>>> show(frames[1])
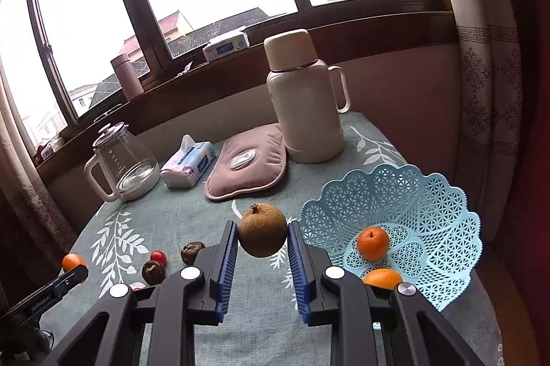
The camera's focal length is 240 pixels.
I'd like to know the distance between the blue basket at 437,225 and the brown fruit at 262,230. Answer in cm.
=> 24.4cm.
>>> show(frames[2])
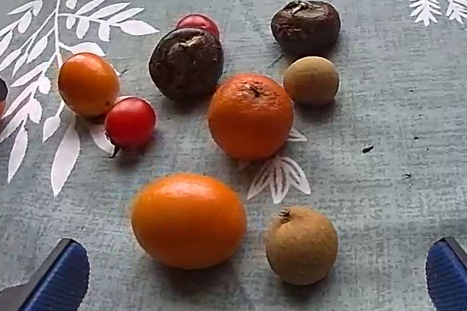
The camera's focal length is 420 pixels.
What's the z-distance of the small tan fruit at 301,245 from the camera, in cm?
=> 13.7cm.
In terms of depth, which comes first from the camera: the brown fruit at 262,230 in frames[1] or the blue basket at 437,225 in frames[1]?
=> The brown fruit.
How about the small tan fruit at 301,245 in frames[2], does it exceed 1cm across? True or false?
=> True.
